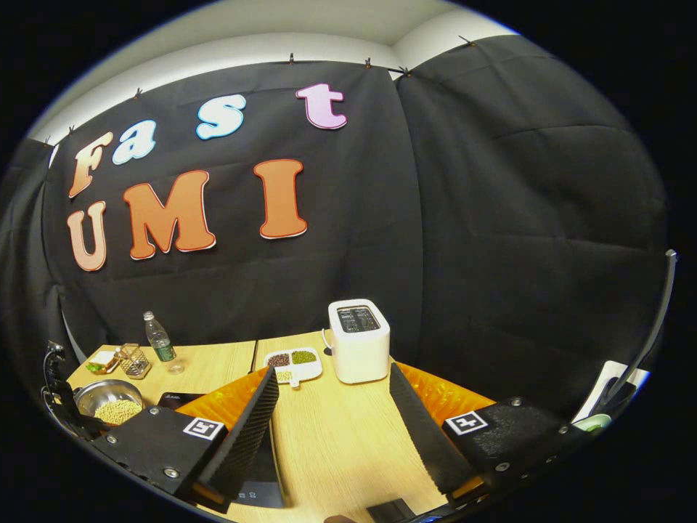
the point at (x=177, y=285) distance from lens (cm) ... 70
camera proximity the point at (x=398, y=189) vs the counter at (x=335, y=443) ... counter at (x=335, y=443)
camera range to the point at (x=442, y=346) (cm) ... 89
the point at (x=234, y=120)/the point at (x=208, y=374) farther from lens ... point at (x=234, y=120)
camera-to-point at (x=438, y=136) distance (cm) ... 80
depth of the point at (x=251, y=142) (cm) ... 70
d(the point at (x=234, y=120), the counter at (x=335, y=443)) (cm) ... 114
